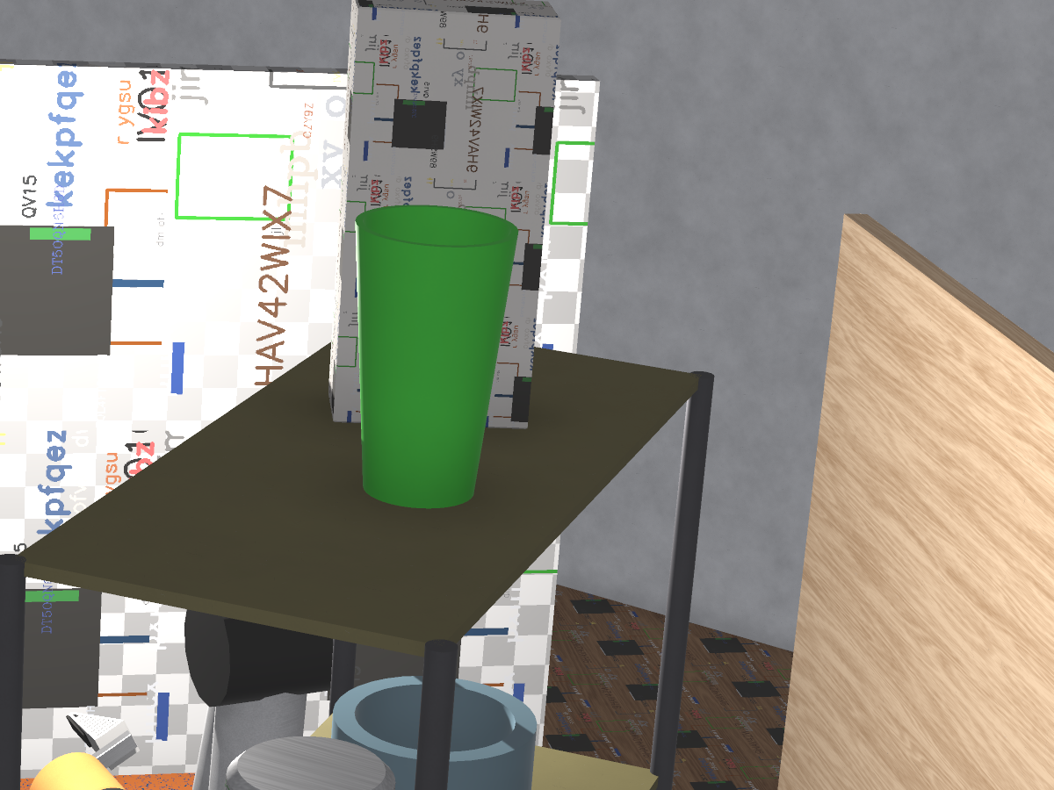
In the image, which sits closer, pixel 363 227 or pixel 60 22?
pixel 363 227

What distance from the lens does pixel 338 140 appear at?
220.3cm

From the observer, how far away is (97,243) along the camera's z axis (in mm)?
2184

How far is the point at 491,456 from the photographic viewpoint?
1.227 m

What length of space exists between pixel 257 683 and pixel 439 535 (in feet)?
1.621

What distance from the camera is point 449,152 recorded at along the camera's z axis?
1221mm

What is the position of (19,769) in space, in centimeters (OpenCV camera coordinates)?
(-19.4, 14.3, 109.6)

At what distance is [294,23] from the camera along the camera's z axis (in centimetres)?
488.8

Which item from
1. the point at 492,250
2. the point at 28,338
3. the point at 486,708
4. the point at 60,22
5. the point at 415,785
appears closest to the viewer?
the point at 415,785

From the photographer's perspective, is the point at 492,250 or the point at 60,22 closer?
the point at 492,250

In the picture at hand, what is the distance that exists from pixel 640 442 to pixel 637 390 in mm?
70

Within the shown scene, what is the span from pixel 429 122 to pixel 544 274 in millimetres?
1064

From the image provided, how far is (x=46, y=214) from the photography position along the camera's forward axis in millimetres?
2167

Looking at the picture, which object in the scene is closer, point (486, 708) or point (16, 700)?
point (16, 700)

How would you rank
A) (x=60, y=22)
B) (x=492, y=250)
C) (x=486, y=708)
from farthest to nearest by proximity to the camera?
(x=60, y=22)
(x=486, y=708)
(x=492, y=250)

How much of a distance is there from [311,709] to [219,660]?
2.493 feet

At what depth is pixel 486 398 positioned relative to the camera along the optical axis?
115.8 cm

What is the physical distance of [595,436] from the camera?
49.71 inches

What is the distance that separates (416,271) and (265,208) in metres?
1.102

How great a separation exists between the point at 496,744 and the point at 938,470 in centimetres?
89.2

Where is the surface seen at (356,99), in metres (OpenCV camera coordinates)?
(-0.072, -0.125, 1.209)

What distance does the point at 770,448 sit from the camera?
4.611 m

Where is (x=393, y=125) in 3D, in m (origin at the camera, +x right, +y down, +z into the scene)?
(-0.056, -0.114, 1.214)
